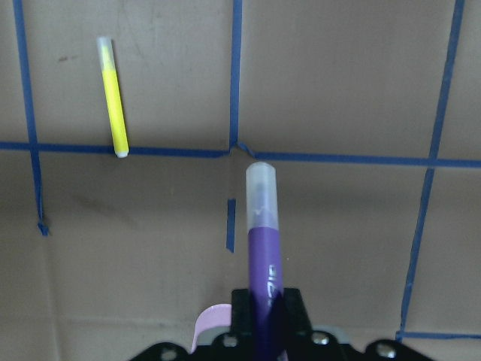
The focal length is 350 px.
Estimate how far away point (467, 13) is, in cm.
37.4
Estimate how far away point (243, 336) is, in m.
0.117
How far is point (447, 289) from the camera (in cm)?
46.1
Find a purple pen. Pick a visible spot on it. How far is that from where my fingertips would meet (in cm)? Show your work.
Where the fingertips would meet: at (269, 307), depth ≈ 16.0 cm
Purple pen: at (263, 219), depth ≈ 16.8 cm
Forward = object depth - fingertip depth = 16.8 - 16.0 = 0.8 cm
Right of the fingertips ≈ -0.2 cm
Down from the fingertips ≈ -3.9 cm
Distance = sqrt(forward^2 + right^2 + down^2) = sqrt(0.8^2 + (-0.2)^2 + (-3.9)^2) = 4.0 cm
